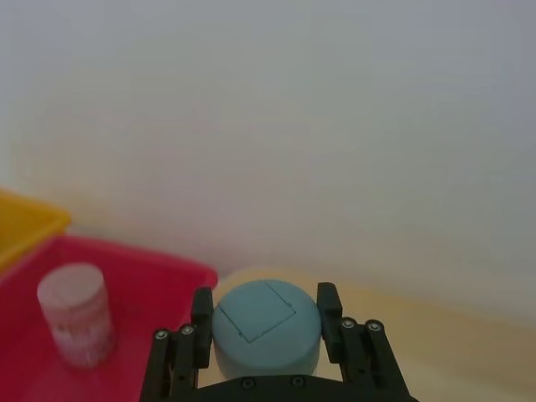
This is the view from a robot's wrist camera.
The true length of the pink-capped jar, not its pixel size, is 8.9 centimeters.
By my estimate, the pink-capped jar is 28.3 centimeters from the camera.
